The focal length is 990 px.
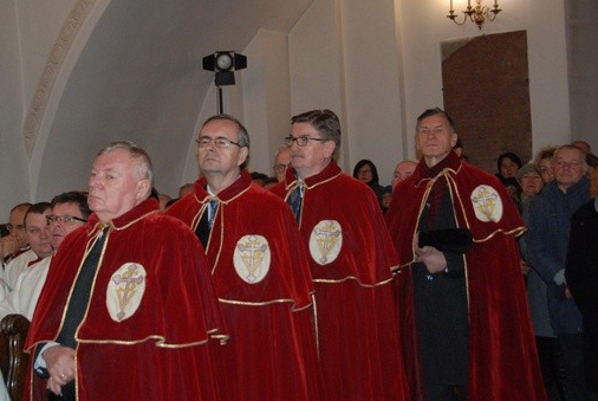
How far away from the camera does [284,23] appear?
11.9m

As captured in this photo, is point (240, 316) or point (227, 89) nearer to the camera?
point (240, 316)

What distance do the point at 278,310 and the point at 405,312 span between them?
1221 mm

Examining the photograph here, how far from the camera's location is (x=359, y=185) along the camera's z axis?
4.93 meters

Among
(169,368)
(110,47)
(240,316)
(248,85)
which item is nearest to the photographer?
(169,368)

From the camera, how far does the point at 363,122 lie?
12.0 meters

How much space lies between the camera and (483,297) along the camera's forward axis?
17.0 ft

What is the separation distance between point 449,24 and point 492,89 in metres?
0.95

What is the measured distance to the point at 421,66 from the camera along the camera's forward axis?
1184 cm

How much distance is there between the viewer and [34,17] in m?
9.99

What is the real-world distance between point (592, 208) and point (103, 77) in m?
5.95

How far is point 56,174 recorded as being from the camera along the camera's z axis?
10166mm

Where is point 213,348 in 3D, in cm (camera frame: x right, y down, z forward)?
(-34, 59, 391)

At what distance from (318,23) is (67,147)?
3568 millimetres

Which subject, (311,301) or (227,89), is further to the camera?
(227,89)

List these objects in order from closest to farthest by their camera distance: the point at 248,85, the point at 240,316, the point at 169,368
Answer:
the point at 169,368
the point at 240,316
the point at 248,85

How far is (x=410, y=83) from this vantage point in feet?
39.1

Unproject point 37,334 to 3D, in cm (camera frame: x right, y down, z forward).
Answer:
(-99, 51, 370)

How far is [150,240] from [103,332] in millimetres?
381

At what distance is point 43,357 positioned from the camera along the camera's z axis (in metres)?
3.62

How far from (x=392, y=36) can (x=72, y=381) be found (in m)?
8.82

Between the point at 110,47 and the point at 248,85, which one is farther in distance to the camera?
the point at 248,85

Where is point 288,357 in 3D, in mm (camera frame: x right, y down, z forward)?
(-44, 683, 4286)
